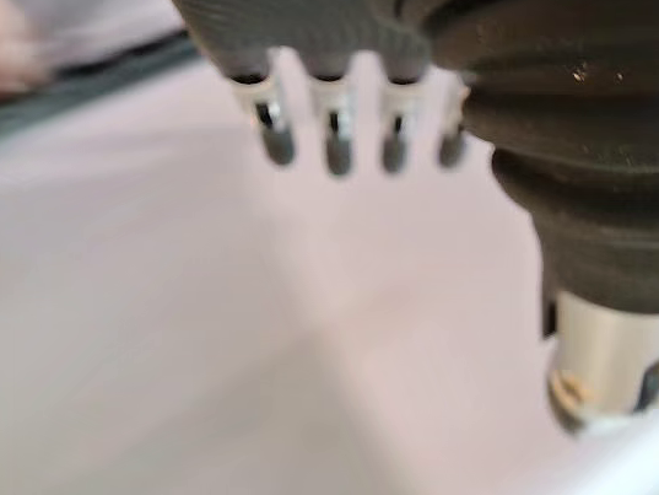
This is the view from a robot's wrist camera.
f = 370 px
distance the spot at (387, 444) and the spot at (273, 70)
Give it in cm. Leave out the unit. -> 52.6
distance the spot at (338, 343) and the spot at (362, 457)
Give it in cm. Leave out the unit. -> 15.6
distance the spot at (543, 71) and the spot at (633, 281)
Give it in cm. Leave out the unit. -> 11.2
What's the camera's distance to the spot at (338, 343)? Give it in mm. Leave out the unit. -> 572
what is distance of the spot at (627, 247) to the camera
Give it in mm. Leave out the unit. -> 116
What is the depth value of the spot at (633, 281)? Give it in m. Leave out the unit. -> 0.131
